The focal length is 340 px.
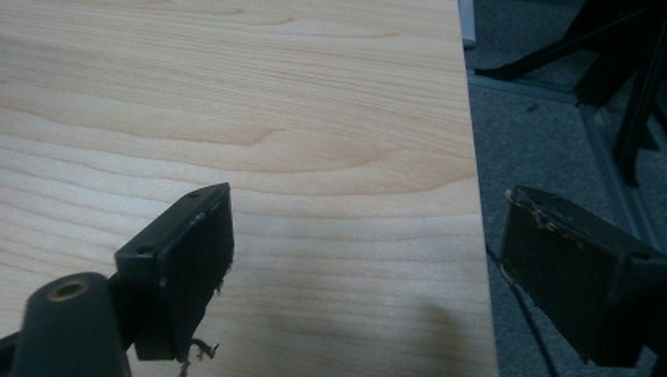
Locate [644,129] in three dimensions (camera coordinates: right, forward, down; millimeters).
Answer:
(854, 932, -161)

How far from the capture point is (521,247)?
86 mm

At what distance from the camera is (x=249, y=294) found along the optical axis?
0.369 ft

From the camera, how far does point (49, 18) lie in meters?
0.195

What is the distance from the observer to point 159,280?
0.063m

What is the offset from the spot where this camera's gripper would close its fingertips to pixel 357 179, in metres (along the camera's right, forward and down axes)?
(0.002, 0.031, -0.010)

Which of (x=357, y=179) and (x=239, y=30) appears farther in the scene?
(x=239, y=30)

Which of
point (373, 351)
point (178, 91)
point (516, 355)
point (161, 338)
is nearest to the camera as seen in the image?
point (161, 338)

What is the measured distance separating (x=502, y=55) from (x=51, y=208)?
52.59 inches

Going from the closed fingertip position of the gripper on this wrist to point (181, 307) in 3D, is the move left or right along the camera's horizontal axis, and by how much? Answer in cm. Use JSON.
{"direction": "left", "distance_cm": 4.0}

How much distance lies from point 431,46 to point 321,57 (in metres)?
0.070

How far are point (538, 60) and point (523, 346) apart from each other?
877 millimetres

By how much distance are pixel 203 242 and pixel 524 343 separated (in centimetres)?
85.7

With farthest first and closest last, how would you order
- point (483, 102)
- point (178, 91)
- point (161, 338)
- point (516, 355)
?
point (483, 102)
point (516, 355)
point (178, 91)
point (161, 338)

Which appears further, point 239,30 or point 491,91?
point 491,91

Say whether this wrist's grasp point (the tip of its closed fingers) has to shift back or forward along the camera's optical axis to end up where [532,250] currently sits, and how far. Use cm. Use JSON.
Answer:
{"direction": "back", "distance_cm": 3.0}

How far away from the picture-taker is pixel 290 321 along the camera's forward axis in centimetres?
10.9

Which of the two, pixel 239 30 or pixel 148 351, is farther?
pixel 239 30

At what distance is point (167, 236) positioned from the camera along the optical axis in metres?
0.067

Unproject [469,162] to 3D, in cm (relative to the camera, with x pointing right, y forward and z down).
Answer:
(6.2, 15.4, -1.2)

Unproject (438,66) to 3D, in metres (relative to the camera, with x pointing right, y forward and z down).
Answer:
(0.060, 0.195, -0.070)

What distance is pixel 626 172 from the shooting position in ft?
3.149

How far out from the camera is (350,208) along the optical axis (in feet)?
0.443

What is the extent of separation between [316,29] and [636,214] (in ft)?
3.465

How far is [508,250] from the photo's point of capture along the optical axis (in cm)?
9.1

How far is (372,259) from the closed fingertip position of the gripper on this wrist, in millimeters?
22

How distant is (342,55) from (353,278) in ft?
0.431
